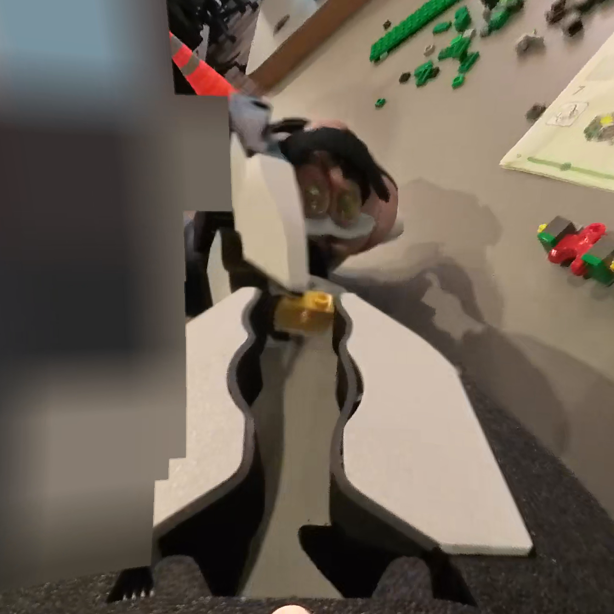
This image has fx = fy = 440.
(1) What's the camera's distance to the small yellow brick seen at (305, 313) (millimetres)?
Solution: 132 millimetres
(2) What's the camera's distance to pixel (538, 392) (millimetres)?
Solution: 188 millimetres
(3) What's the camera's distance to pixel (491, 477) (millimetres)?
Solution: 72 millimetres
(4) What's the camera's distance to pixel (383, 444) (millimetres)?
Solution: 77 millimetres
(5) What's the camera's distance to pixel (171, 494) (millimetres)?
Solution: 67 millimetres
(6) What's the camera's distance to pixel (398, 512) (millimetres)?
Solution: 65 millimetres
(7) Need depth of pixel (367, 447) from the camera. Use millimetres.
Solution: 76 millimetres
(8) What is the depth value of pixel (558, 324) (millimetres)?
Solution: 198 millimetres
